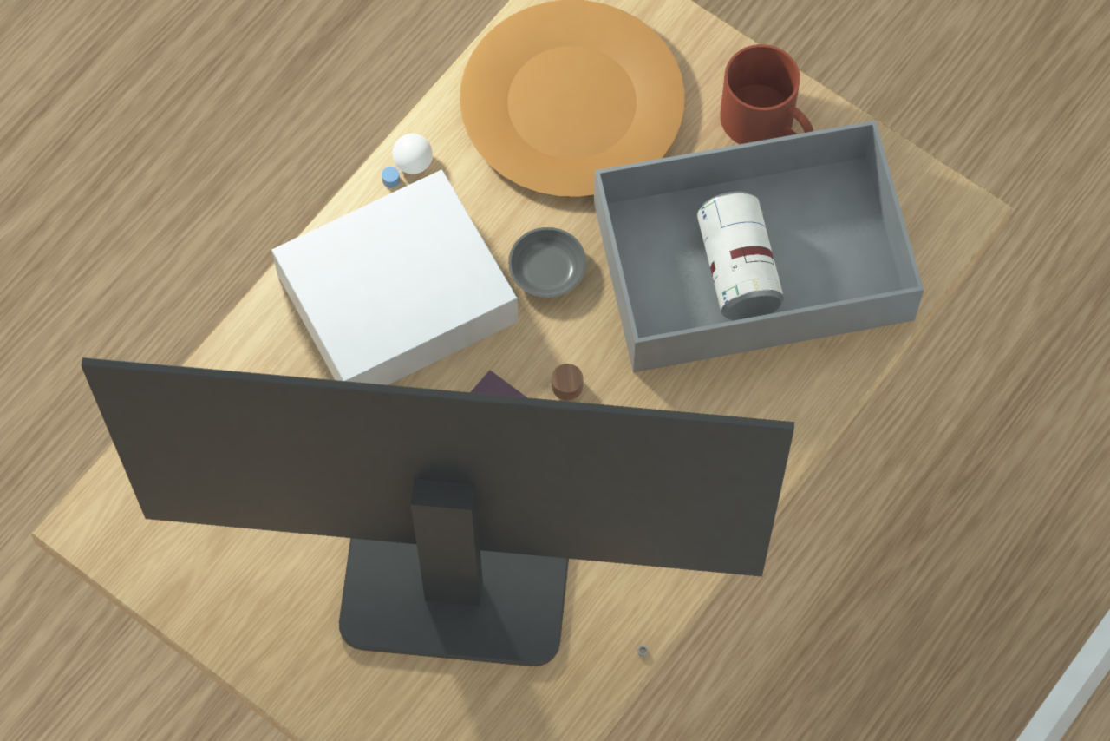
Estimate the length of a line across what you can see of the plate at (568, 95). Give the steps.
True span: about 24.1 cm
Edge pixels: (474, 145), (666, 44)
Span in the image = sqrt((666 - 474)^2 + (145 - 44)^2) = 217 px
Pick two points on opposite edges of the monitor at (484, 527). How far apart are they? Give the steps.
True span: about 59.7 cm
Edge pixels: (135, 496), (766, 553)
Span in the image = sqrt((766 - 135)^2 + (553 - 496)^2) = 634 px
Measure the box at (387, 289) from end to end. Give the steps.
True span: about 20.2 cm
Edge pixels: (307, 328), (484, 242)
Span in the image = sqrt((484 - 307)^2 + (328 - 242)^2) = 197 px
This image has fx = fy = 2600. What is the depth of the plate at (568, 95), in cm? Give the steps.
Distance from the camera = focal length * true span / span in the image = 2600 * 24.1 / 217 = 288.8 cm
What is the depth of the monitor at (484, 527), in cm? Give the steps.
Distance from the camera = focal length * true span / span in the image = 2600 * 59.7 / 634 = 244.8 cm
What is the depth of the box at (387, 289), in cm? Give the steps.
Distance from the camera = focal length * true span / span in the image = 2600 * 20.2 / 197 = 266.6 cm
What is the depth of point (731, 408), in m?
2.667
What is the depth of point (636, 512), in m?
2.362
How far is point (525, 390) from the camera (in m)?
2.675
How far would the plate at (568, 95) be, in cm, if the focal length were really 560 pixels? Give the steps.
Distance from the camera = focal length * true span / span in the image = 560 * 24.1 / 217 = 62.2 cm
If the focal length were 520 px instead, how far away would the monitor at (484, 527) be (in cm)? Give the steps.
Distance from the camera = focal length * true span / span in the image = 520 * 59.7 / 634 = 49.0 cm
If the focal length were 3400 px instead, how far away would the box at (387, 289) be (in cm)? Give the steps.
Distance from the camera = focal length * true span / span in the image = 3400 * 20.2 / 197 = 348.6 cm
